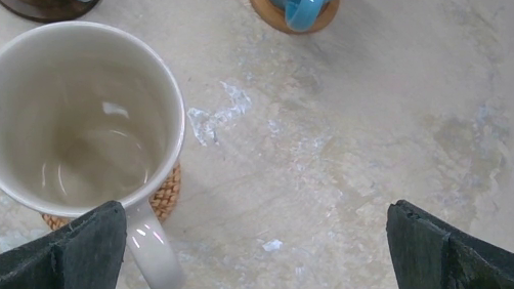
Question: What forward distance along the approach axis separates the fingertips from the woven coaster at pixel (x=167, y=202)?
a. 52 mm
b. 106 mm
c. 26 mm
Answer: b

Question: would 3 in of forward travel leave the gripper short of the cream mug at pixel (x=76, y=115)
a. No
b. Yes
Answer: b

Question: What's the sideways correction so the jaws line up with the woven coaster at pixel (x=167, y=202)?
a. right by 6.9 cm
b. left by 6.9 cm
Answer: b

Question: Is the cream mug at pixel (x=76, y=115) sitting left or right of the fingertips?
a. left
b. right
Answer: a

